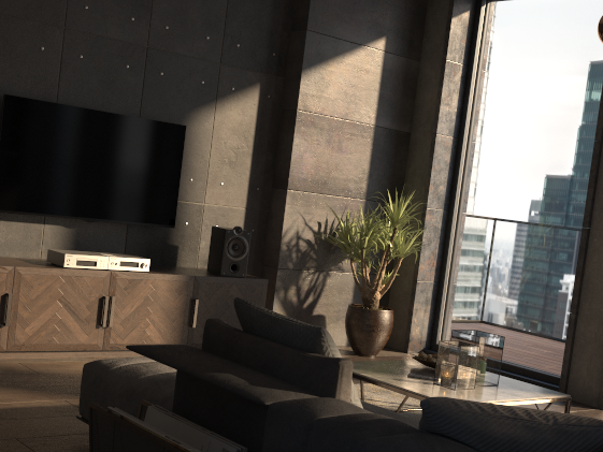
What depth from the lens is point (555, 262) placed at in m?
6.96

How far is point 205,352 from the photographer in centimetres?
338

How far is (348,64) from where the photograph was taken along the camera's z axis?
24.4 ft

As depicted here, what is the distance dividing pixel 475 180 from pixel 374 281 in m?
1.21

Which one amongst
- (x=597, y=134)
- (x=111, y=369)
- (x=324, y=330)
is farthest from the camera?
(x=597, y=134)

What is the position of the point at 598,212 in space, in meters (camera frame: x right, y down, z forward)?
(2.04, -0.10, 6.39)

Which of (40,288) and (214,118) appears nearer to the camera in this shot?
(40,288)

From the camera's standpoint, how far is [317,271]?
7.47 m

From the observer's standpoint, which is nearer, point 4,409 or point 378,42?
point 4,409

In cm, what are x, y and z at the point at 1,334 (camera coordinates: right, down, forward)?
(-173, 63, 566)

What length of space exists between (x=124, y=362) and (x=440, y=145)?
4.15 m

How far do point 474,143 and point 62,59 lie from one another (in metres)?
3.28

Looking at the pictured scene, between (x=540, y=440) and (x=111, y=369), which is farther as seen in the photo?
(x=111, y=369)

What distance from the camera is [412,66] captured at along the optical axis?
7.85m

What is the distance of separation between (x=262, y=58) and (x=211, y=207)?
1.18 metres

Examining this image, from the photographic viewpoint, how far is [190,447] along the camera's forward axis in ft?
9.66

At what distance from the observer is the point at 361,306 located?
24.3 feet

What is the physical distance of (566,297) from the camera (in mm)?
6844

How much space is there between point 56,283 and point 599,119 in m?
3.71

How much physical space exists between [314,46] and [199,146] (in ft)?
3.85

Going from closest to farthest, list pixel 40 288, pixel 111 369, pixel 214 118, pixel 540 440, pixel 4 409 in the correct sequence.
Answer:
pixel 540 440 < pixel 111 369 < pixel 4 409 < pixel 40 288 < pixel 214 118

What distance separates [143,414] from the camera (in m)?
3.51

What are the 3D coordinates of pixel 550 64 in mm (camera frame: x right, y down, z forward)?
(1896, -1227, 7148)
